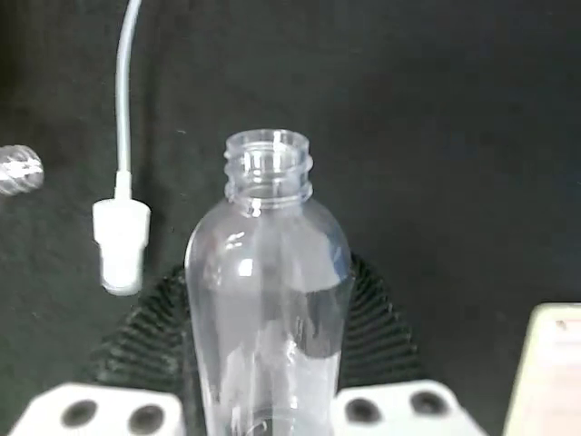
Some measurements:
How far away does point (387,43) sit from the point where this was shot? 18.9 centimeters
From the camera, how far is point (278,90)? 19.2 centimeters
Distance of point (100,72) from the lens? 18.8 centimeters
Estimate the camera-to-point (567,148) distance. 20.6 centimeters
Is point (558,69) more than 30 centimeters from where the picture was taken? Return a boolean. false
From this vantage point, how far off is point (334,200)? 20.8 centimeters
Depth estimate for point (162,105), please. 19.3 centimeters
